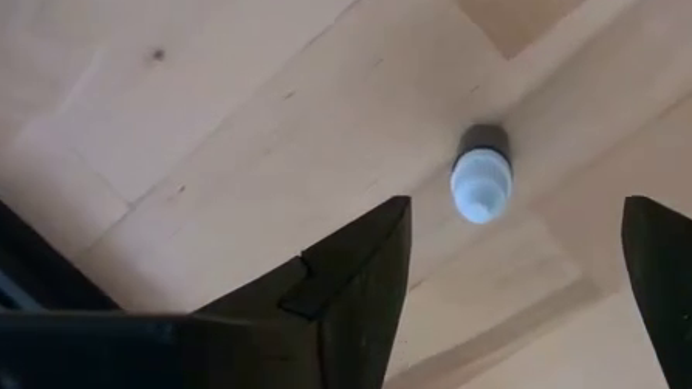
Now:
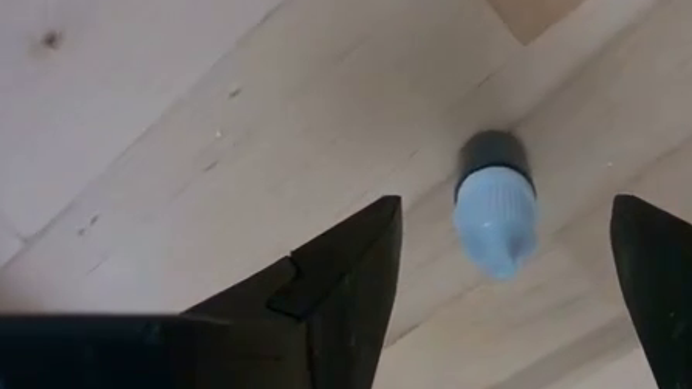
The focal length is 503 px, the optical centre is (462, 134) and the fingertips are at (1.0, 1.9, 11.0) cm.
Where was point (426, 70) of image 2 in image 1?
[432, 79]
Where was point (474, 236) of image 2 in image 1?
[466, 206]
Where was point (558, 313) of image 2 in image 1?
[533, 272]
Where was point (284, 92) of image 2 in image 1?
[325, 95]
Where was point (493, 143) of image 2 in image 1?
[483, 134]
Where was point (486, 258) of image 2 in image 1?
[476, 224]
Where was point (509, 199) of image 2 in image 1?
[493, 176]
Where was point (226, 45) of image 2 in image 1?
[283, 60]
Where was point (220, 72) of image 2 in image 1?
[278, 80]
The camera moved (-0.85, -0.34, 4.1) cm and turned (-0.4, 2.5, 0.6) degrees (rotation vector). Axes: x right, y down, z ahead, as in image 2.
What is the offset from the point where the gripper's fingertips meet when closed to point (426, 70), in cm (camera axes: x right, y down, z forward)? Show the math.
In image 1: (432, 79)
Lens distortion: small
With the camera's turn undone = (432, 79) rotated by (0.4, -2.5, -0.6) degrees = (409, 76)
Parallax in x = 409 - 426 = -17 px
Pixels from centre = 409 - 462 = -53 px
Depth = (focal length * move right - pixels from centre * move ahead) / parallax = (503 * (-0.85) - (-53) * 4.1) / (-17) = (-427.55 - (-217.3)) / (-17) = -210.25 / (-17) = 12.4 cm
Right of the camera = (x - centre x) * depth / focal length = (426 - 462) * 12.4 / 503 = -0.9 cm
Down from the camera = (y - centre y) * depth / focal length = (70 - 134) * 12.4 / 503 = -1.6 cm
From the fingertips = (right, down, depth) - fingertips = (-0.9, -1.6, 12.4) - (1.0, 1.9, 11.0) = (-1.9, -3.5, 1.4) cm
Would the fingertips close on that exact spot? no
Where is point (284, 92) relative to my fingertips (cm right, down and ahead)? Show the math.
In image 1: (325, 95)
Lens distortion: small
With the camera's turn undone = (325, 95) rotated by (0.4, -2.5, -0.6) degrees = (301, 93)
Parallax in x = 301 - 284 = 17 px
Pixels from centre = 301 - 462 = -161 px
Depth = (focal length * move right - pixels from centre * move ahead) / parallax = (503 * (-0.85) - (-161) * 4.1) / 17 = (-427.55 - (-660.1)) / 17 = 232.55 / 17 = 13.7 cm
Right of the camera = (x - centre x) * depth / focal length = (284 - 462) * 13.7 / 503 = -4.8 cm
Down from the camera = (y - centre y) * depth / focal length = (92 - 134) * 13.7 / 503 = -1.1 cm
From the fingertips = (right, down, depth) - fingertips = (-4.8, -1.1, 13.7) - (1.0, 1.9, 11.0) = (-5.8, -3.0, 2.7) cm
Would the fingertips close on that exact spot? no
